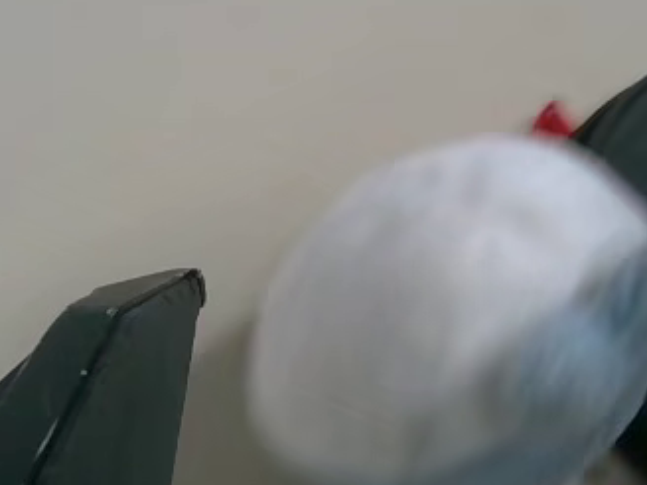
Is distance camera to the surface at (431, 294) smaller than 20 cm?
yep

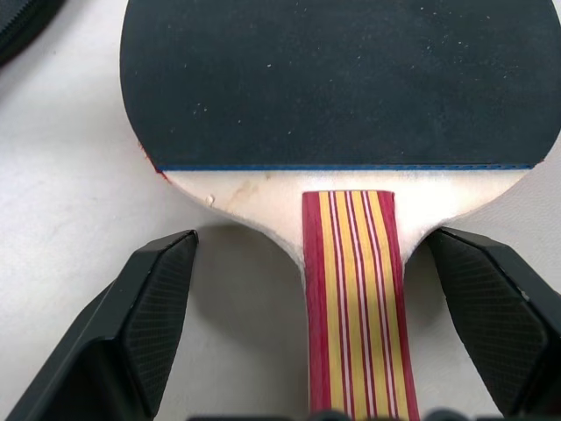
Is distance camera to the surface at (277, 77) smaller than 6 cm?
nope

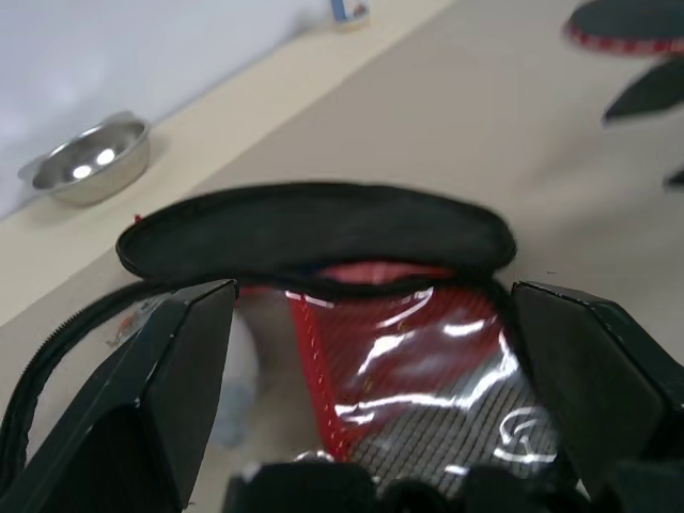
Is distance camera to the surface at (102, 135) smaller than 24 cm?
nope

